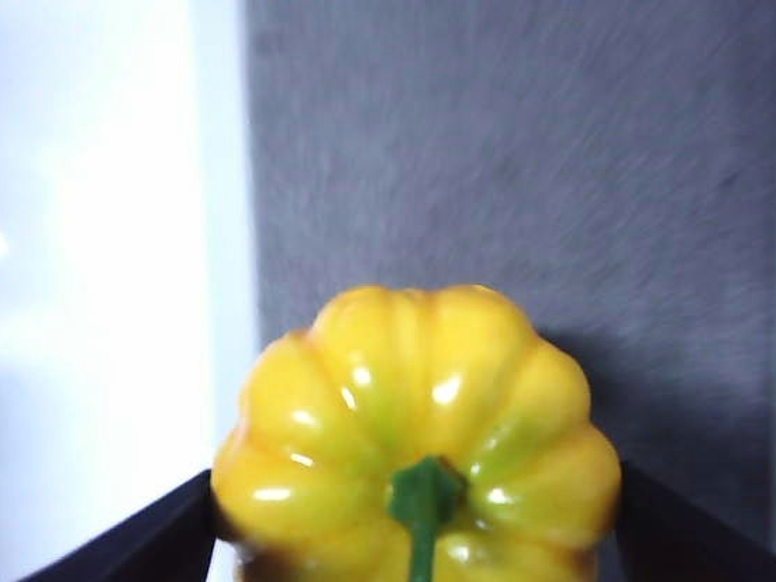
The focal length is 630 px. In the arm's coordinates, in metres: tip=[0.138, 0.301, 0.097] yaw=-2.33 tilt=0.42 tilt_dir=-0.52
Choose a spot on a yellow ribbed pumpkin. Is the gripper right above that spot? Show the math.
Yellow ribbed pumpkin: pixel (417, 481)
Where the gripper would land: (419, 488)
Gap right in the picture: about 0.002 m
Gap up in the picture: about 0.006 m
Picture right, in the arm's axes = (cos(yaw), sin(yaw)) = (cos(-2.33), sin(-2.33)) = (-0.688, -0.725)
Picture up, in the arm's axes = (-sin(yaw), cos(yaw)) = (0.725, -0.688)
Move = gap right * picture right + gap up * picture up = 0.002 * (-0.688, -0.725) + 0.006 * (0.725, -0.688) = (0.003, -0.006) m
Target = tip + move = (0.138, 0.301) + (0.003, -0.006) = (0.141, 0.295) m
Length of the move = sqrt(0.003^2 + (-0.006)^2) = 0.007 m
Lined up (within 0.02 m)? 0.007 < 0.02, so yes
